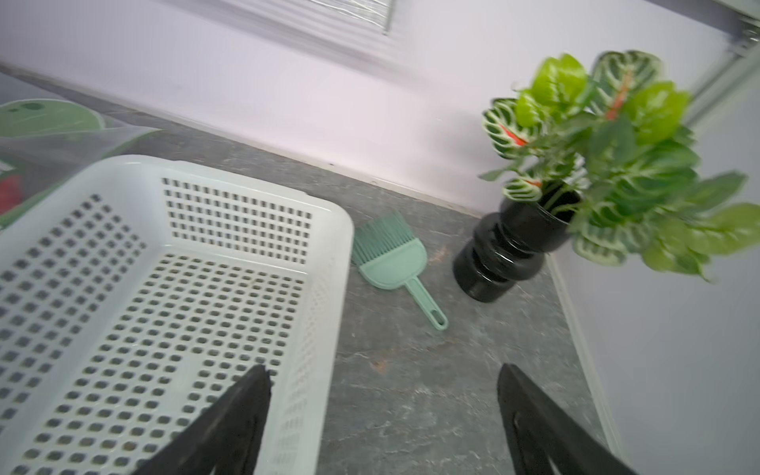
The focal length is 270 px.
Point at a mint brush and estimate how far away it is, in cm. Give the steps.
Position in the image: (389, 256)
Edges: (365, 223), (443, 329)
Size in the image = √((443 - 365)² + (329 - 223)²) = 132 px
Physical size ≈ 19.4 cm
Distance = focal length · physical size / size in the image = 270 · 19.4 / 132 = 39.7 cm
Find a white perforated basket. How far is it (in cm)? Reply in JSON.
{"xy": [175, 269], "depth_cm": 32.3}
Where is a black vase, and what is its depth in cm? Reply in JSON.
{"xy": [500, 259], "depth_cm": 35.7}
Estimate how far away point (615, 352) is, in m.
0.397
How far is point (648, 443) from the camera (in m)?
0.336
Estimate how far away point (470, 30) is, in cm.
36.5
